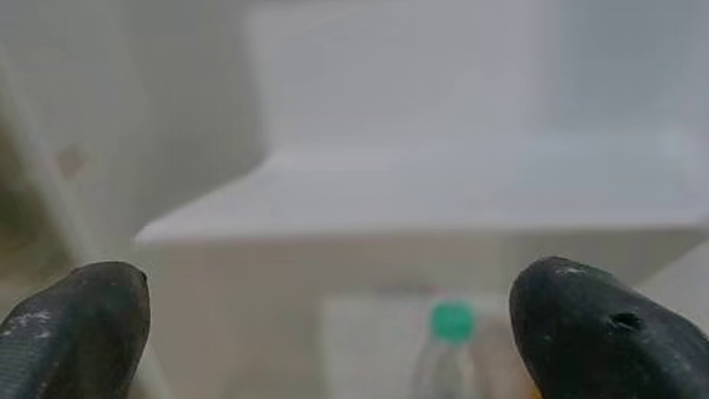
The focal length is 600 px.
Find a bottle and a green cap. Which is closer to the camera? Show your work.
Bottle: pixel (448, 398), depth ≈ 44.5 cm
Green cap: pixel (451, 316), depth ≈ 39.4 cm
Depths: 39.4 < 44.5
Answer: green cap
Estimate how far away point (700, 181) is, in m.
0.28
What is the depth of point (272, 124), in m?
0.33
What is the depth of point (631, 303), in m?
0.08
